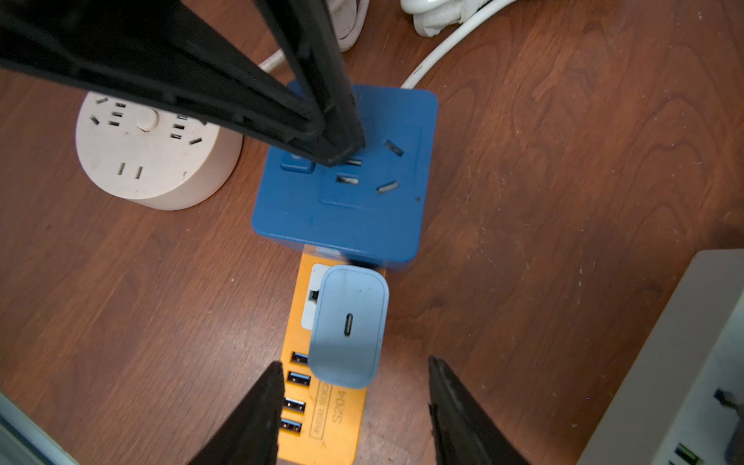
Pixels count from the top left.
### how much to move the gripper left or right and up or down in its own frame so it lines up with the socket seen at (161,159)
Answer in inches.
Left by 5.0 inches / up by 2.0 inches.

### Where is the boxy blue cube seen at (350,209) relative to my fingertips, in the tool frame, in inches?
Left by 0.2 inches / up by 2.1 inches / forward by 0.9 inches.

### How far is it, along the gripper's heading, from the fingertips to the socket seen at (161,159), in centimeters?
Roughly 10.1 centimeters.

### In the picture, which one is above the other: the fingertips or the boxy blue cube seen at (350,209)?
The boxy blue cube seen at (350,209).

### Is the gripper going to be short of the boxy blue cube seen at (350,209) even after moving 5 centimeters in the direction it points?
Nope.

